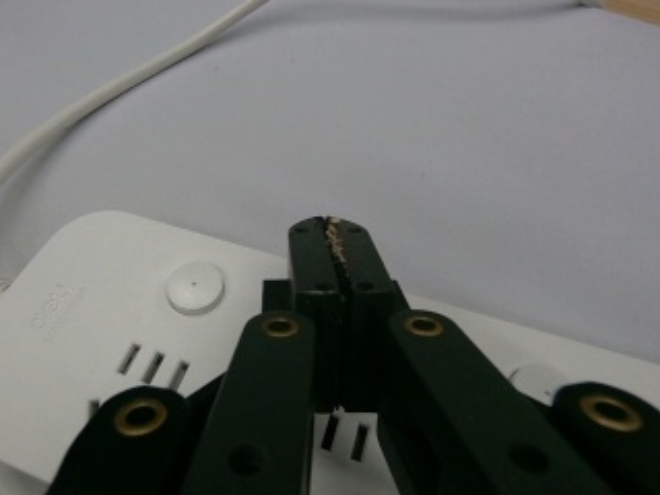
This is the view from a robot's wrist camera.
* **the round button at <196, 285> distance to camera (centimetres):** 11
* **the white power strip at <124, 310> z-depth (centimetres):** 11
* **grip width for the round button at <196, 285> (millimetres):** 14
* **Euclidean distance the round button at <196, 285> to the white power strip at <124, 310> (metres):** 0.02
